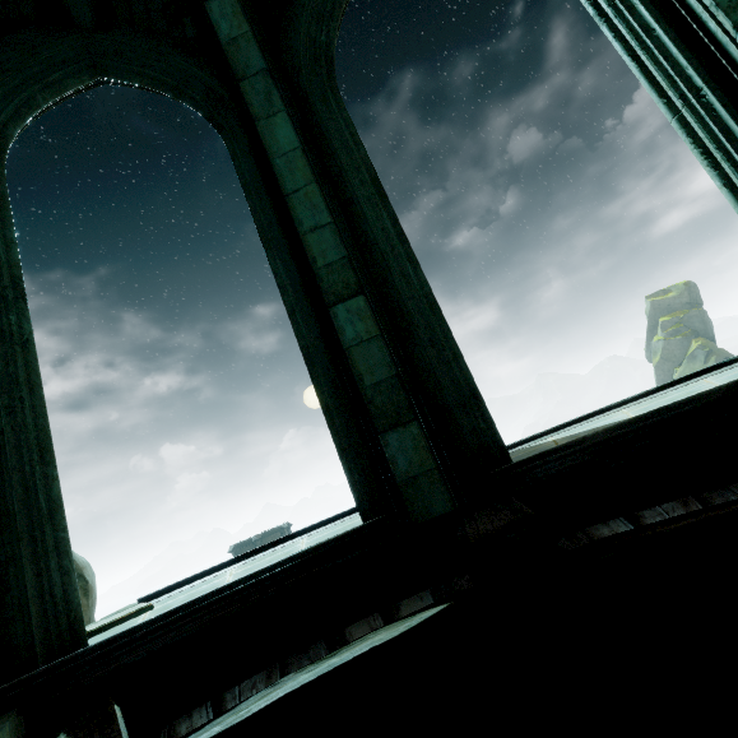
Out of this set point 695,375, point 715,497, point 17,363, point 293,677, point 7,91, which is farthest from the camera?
point 695,375

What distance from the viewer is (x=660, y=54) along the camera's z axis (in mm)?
2830

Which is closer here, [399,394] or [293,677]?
[293,677]

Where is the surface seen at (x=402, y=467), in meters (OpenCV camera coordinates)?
(0.27, 0.77, 3.22)

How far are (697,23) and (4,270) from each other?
5.50m

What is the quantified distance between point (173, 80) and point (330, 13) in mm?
1920

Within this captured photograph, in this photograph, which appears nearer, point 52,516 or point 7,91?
point 52,516

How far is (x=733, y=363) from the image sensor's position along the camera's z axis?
5.40m

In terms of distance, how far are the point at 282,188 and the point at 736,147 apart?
3.51 meters

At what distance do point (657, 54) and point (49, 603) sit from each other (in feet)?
19.0

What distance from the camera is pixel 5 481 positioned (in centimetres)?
299

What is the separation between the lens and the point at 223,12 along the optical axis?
4.13m

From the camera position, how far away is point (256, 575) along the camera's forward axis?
126 inches

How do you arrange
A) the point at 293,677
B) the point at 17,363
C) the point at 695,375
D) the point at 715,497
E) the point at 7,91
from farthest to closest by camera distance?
the point at 695,375 > the point at 7,91 > the point at 17,363 > the point at 715,497 > the point at 293,677

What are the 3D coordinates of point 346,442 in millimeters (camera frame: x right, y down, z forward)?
(-196, 655, 3625)

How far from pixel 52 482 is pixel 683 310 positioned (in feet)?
249

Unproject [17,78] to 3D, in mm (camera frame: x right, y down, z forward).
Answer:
(-3586, -2970, 4214)

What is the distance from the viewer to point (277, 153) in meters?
4.01

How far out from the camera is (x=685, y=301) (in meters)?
59.7

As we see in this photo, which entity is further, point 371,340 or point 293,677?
point 371,340

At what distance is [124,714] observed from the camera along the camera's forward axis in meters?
2.53

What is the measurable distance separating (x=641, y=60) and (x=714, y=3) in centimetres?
68

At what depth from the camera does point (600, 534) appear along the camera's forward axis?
2770mm
